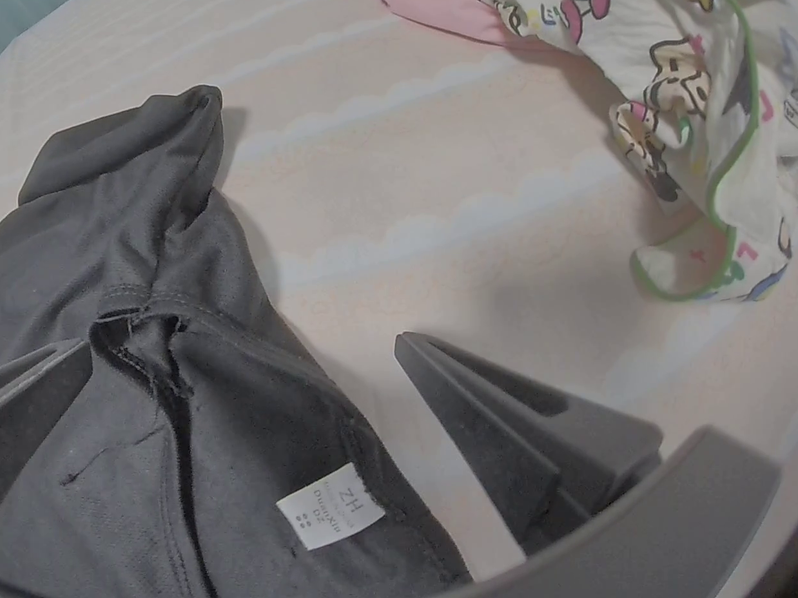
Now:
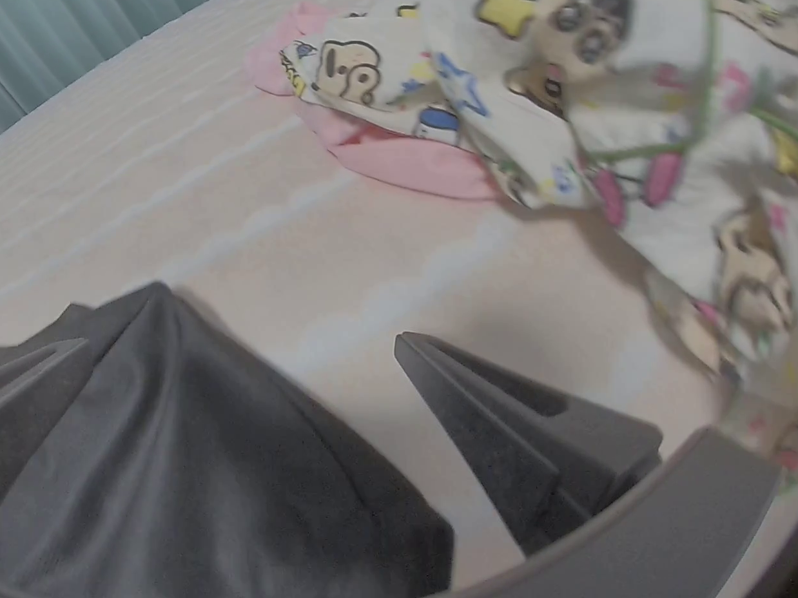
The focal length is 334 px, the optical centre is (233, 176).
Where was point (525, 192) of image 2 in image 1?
[520, 25]
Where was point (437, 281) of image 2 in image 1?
[445, 83]
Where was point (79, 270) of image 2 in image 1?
[161, 77]
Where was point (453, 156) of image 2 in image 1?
[475, 6]
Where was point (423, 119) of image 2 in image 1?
out of view
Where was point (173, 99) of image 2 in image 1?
out of view
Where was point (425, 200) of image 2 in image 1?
[449, 37]
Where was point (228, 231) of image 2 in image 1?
[292, 46]
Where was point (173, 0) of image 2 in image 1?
out of view
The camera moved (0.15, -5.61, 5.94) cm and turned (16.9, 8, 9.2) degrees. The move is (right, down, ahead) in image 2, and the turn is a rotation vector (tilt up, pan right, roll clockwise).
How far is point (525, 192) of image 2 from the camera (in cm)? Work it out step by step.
Same point in image 1: (520, 25)
Lens distortion: too large to triangulate
Estimated depth ≈ 9.7 cm
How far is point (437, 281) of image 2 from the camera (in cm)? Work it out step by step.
Same point in image 1: (445, 83)
Lens distortion: too large to triangulate
Estimated depth ≈ 11.6 cm
